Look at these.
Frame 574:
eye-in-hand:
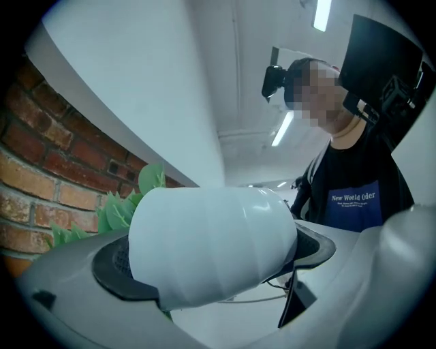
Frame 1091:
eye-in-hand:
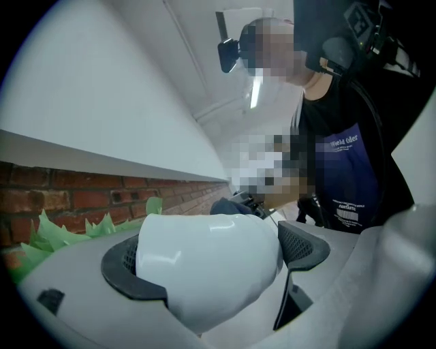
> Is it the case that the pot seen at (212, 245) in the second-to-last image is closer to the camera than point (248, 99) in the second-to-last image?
yes
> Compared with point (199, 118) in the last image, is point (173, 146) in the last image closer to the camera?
yes
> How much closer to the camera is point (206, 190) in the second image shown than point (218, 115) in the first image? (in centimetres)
84.9 cm
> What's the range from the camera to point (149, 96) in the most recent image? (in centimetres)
44.8 cm
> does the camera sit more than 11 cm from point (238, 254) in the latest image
no
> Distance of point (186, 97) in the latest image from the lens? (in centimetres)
170.2 cm
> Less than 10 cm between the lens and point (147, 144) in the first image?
no
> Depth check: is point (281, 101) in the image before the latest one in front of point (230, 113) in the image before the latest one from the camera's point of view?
yes
